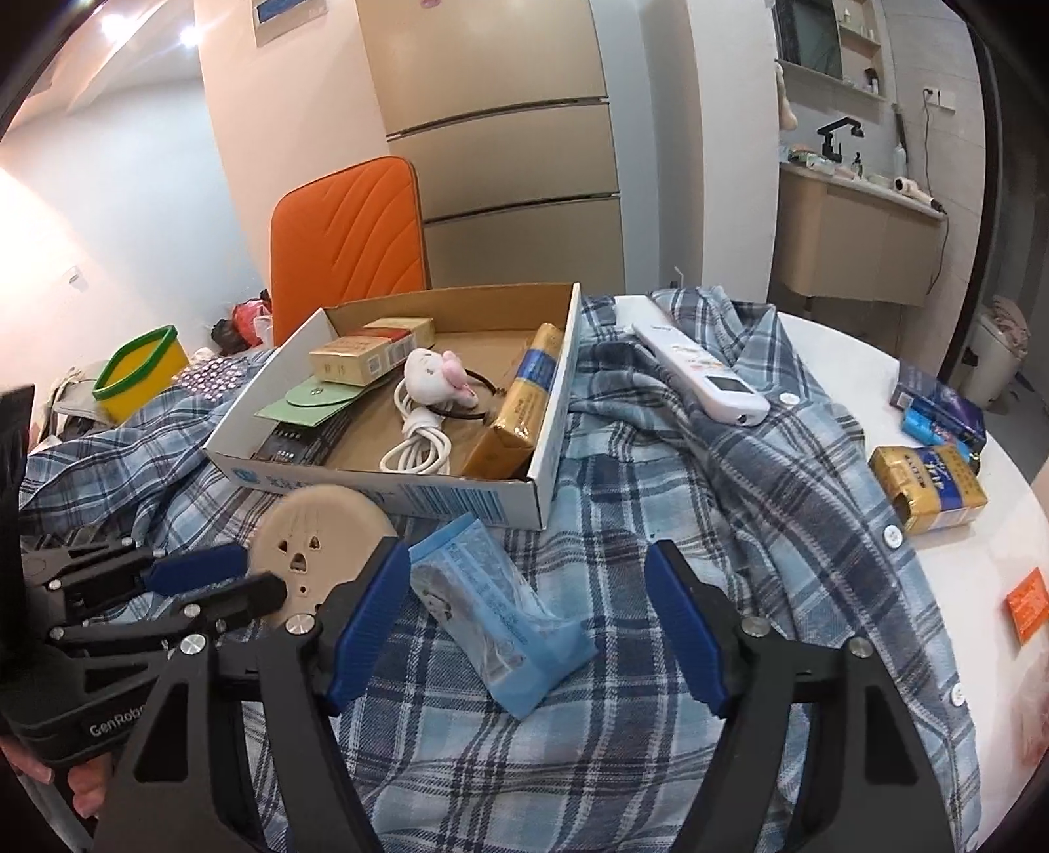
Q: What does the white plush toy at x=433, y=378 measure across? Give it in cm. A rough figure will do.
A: About 4 cm, judging by the image.
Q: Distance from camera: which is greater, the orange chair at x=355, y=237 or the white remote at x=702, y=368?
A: Farther: the orange chair
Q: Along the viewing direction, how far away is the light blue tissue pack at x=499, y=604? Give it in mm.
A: 129 mm, roughly.
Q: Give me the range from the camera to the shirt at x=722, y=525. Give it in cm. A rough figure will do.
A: It's 17 cm away.
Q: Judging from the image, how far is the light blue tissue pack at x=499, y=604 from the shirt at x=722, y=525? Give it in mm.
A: Somewhere around 110 mm.
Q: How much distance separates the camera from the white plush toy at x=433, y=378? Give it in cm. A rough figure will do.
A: Close to 23 cm.
